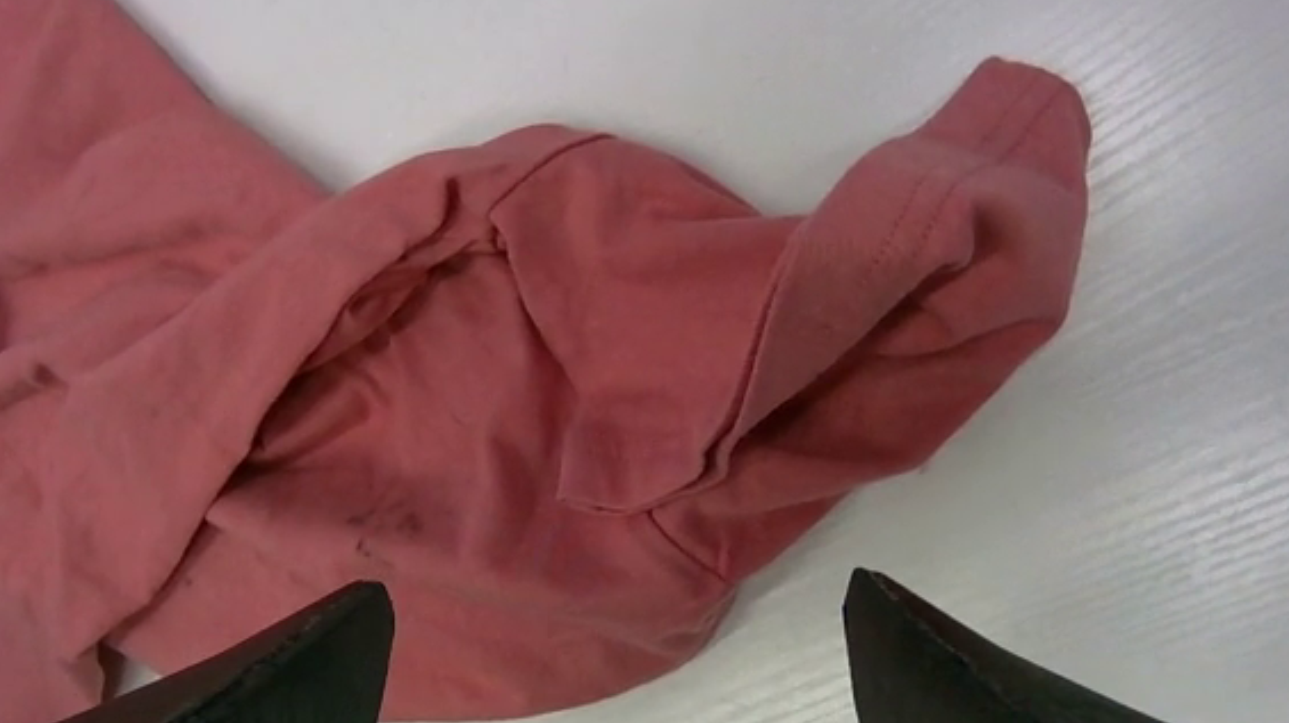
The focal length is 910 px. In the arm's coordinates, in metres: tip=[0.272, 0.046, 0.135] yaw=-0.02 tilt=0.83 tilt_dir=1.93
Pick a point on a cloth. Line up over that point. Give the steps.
Cloth: at (523, 382)
Going straight down, the gripper lands at: (745, 524)
Offset right in the picture ~ -0.067 m
Offset up in the picture ~ 0.035 m
Picture right, in the arm's axes = (cos(yaw), sin(yaw)) = (cos(-0.02), sin(-0.02)) = (1.000, -0.020)
Picture up, in the arm's axes = (-sin(yaw), cos(yaw)) = (0.020, 1.000)
Move = offset right * picture right + offset up * picture up = -0.067 * (1.000, -0.020) + 0.035 * (0.020, 1.000) = (-0.066, 0.036) m
Goal = tip + move = (0.272, 0.046) + (-0.066, 0.036) = (0.206, 0.082) m
Distance to move = sqrt((-0.066)**2 + 0.036**2) = 0.075 m
Lined up to begin with (within 0.02 m)? 0.075 >= 0.02, so no
